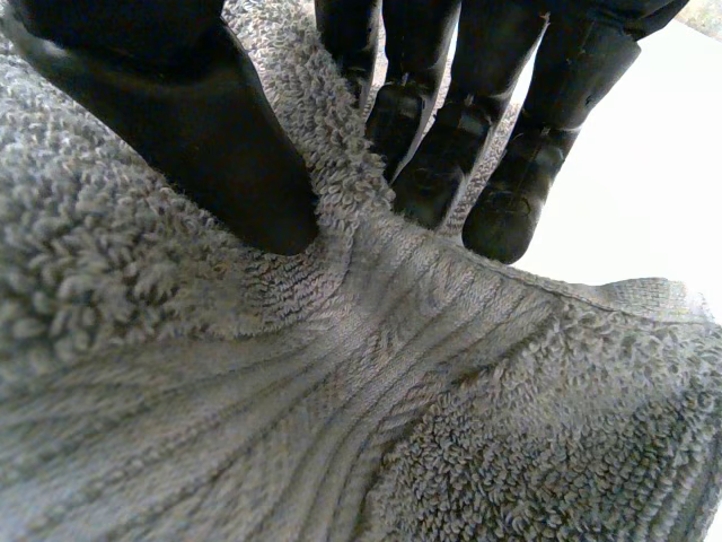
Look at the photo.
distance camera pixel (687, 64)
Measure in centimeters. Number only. 40.3
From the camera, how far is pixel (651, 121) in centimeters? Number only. 31.2
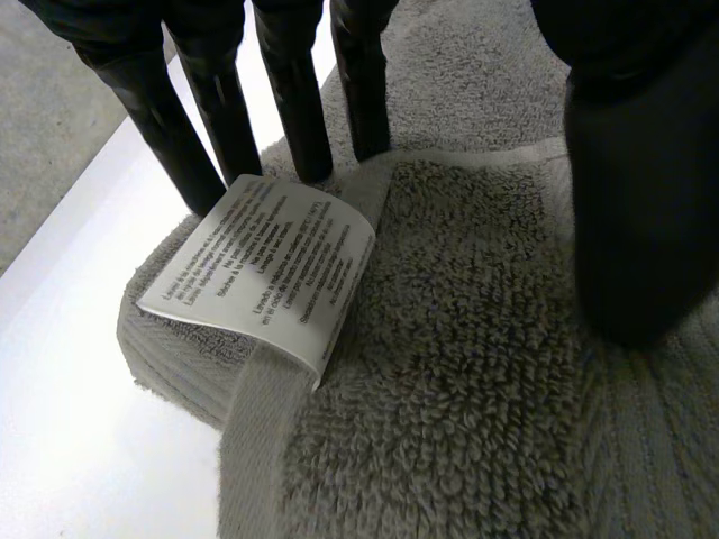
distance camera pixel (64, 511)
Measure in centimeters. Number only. 21.0
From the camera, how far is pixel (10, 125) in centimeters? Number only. 48.7
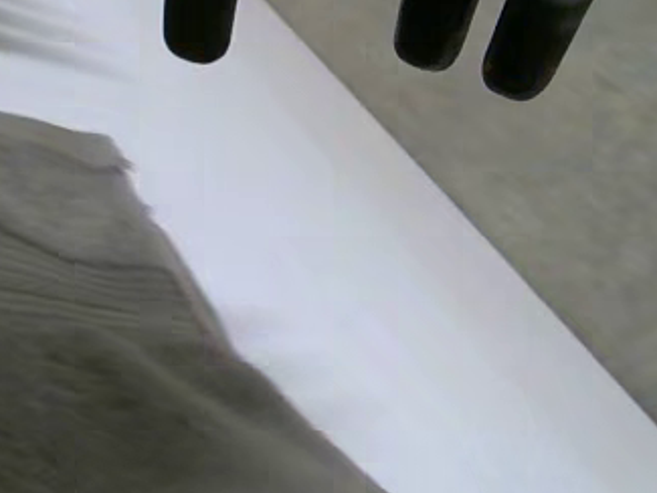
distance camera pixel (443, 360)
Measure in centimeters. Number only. 43.1
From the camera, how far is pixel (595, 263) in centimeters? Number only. 61.9
